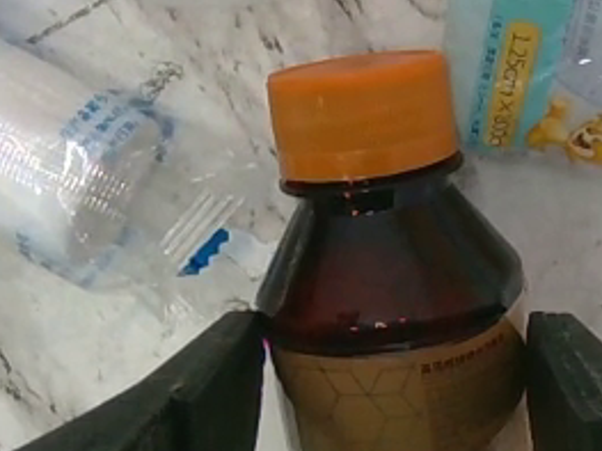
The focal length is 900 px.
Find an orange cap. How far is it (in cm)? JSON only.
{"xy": [358, 117], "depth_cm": 12.6}
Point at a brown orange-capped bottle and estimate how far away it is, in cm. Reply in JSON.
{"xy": [390, 296], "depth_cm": 12.7}
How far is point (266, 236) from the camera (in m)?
0.177
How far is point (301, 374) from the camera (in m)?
0.134
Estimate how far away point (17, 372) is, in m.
0.195
